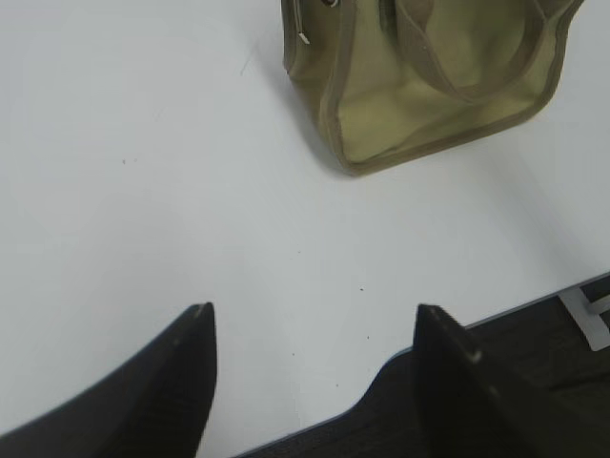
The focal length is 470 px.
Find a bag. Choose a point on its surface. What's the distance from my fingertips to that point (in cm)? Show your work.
Where the fingertips would meet: pixel (314, 336), depth ≈ 12.0 cm
Bag: pixel (429, 86), depth ≈ 38.7 cm
Ahead = object depth − fingertip depth = 38.7 − 12.0 = 26.7 cm
Right of the fingertips ≈ 10.0 cm
Down from the fingertips ≈ -13.6 cm
Distance = √(ahead² + right² + down²) = √(26.7² + 10.0² + (-13.6)²) = 31.6 cm
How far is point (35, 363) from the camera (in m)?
0.331
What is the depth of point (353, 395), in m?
0.329
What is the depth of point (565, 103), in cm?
48.5
